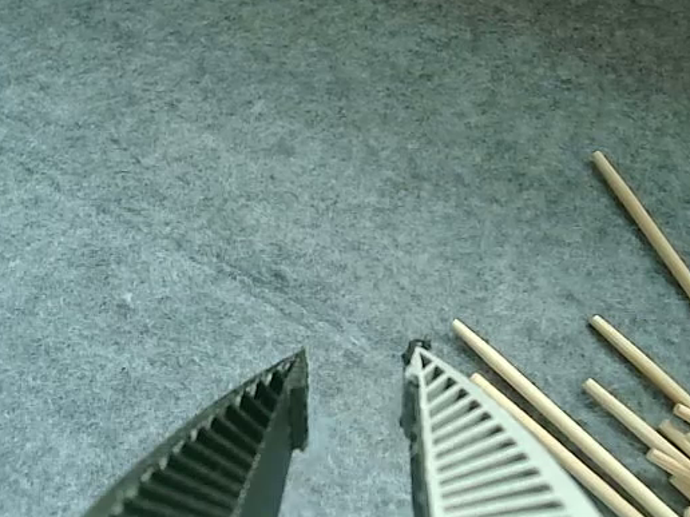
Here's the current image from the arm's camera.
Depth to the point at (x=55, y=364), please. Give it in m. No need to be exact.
0.22 metres
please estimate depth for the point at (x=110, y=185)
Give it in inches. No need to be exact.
10 inches
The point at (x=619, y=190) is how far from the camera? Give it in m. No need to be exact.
0.27 metres
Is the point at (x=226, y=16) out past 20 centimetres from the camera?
yes
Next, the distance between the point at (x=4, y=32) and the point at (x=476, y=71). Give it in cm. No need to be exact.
24 centimetres
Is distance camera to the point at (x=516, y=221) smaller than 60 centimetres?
yes
